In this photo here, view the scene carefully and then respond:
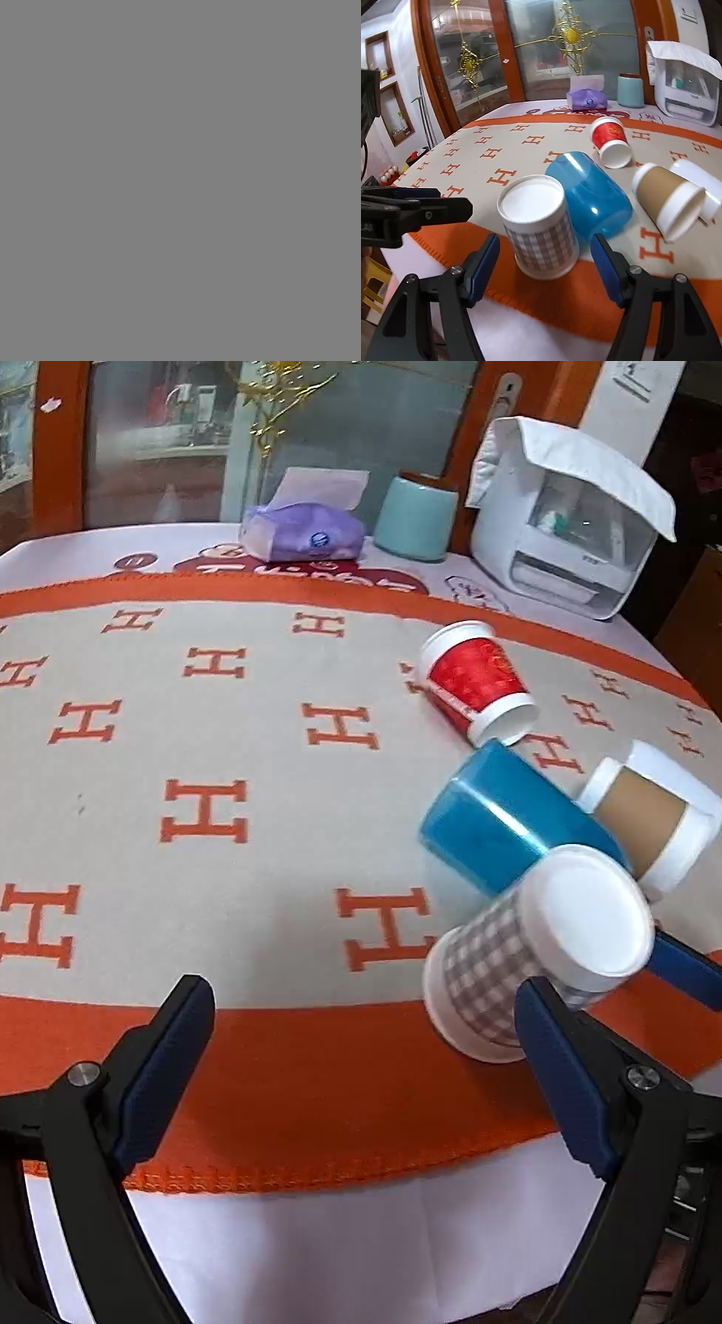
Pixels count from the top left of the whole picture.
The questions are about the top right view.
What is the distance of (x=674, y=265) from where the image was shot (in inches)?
4.89

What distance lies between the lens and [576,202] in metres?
0.160

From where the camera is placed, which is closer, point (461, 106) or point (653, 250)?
point (653, 250)

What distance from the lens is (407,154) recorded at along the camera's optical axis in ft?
4.046

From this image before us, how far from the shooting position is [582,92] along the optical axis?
53.5cm

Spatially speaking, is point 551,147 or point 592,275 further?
point 551,147

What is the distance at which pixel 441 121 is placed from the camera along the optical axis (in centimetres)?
118.7

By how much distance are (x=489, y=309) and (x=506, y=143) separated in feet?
1.211

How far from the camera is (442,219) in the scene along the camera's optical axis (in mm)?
102

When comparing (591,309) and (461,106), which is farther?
(461,106)

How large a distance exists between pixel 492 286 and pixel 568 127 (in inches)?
16.10

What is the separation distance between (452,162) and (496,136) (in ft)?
0.502

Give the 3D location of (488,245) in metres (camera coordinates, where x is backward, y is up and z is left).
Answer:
(-0.100, -0.041, 0.034)

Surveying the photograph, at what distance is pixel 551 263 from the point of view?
13.5cm

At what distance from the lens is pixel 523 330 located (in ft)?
0.362

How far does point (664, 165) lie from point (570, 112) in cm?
38.8

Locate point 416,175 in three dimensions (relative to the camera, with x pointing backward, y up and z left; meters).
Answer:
(-0.407, 0.022, 0.369)
